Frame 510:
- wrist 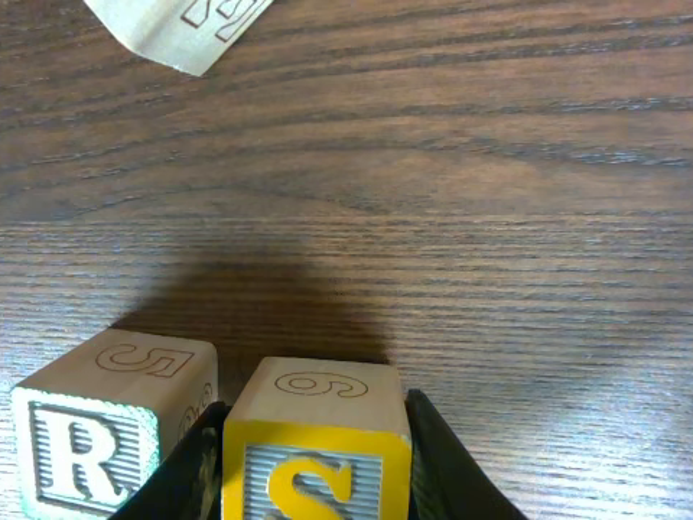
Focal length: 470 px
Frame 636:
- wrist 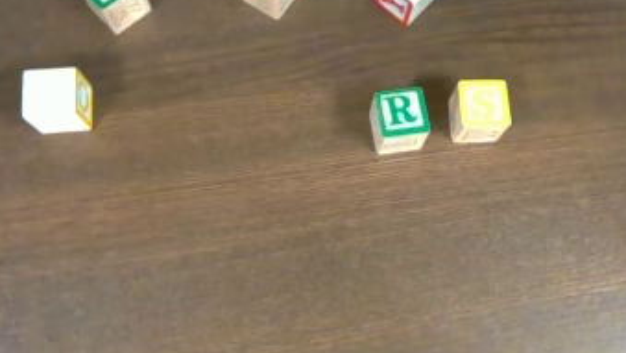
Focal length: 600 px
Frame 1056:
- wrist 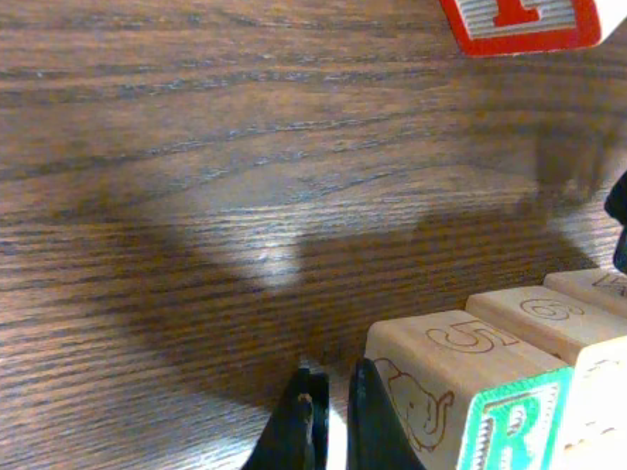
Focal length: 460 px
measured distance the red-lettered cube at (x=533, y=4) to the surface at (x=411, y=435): 8.1 cm
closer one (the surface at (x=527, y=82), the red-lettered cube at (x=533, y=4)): the red-lettered cube at (x=533, y=4)
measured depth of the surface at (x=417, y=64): 9.5 cm
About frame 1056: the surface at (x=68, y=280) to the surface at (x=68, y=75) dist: 3.1 cm
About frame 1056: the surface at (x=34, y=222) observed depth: 7.0 cm
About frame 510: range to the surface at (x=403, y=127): 9.7 cm
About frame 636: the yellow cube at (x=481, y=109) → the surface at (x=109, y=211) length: 23.1 cm
